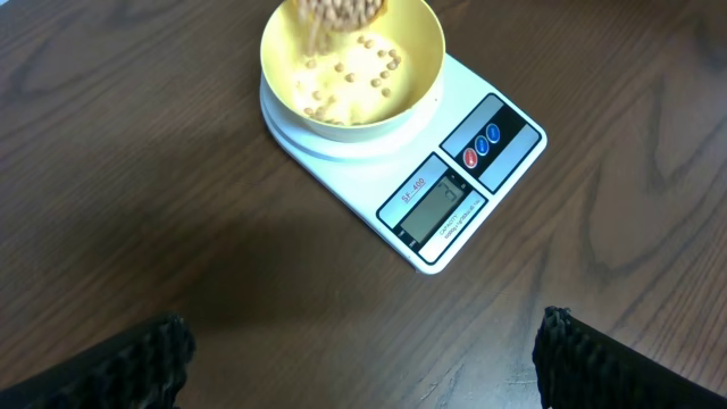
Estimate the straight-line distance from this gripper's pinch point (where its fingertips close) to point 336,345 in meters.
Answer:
0.170

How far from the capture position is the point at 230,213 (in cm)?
28.4

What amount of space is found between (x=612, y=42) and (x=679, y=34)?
0.215ft

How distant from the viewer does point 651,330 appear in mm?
256

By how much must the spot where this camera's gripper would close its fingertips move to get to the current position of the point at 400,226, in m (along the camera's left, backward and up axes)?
(-0.025, -0.166, 0.019)

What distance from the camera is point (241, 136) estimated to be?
1.004ft

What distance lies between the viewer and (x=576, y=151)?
0.991 feet

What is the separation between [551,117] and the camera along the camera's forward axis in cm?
31.3

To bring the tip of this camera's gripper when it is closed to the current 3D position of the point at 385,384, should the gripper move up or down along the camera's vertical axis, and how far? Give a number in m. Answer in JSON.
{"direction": "down", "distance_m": 0.086}

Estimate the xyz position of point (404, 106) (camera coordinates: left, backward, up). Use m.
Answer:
(-0.028, -0.264, 0.071)

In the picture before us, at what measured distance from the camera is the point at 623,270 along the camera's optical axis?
10.62 inches

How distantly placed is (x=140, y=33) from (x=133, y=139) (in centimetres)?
11.4

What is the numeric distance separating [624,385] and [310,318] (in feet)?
0.706

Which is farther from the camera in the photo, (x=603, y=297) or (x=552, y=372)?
(x=603, y=297)

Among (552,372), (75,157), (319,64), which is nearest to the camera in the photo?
(552,372)

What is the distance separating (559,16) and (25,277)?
501mm

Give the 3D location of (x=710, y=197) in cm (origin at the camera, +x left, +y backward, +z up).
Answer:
(-27.3, -28.9, 0.6)

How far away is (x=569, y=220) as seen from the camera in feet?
0.926

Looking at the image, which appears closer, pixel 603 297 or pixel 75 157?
pixel 603 297

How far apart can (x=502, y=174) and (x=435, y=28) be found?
0.115 meters

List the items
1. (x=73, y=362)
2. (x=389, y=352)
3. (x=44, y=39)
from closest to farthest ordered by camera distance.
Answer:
(x=73, y=362) < (x=389, y=352) < (x=44, y=39)

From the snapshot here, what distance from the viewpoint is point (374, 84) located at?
26.9 cm

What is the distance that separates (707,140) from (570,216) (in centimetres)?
14.4

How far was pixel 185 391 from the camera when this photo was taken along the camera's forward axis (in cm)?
24.3

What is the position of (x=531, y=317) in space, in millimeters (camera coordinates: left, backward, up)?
(-116, -259, -79)

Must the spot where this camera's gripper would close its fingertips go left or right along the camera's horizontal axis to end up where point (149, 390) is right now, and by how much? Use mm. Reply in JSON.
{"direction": "left", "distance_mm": 46}

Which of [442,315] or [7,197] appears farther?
[7,197]
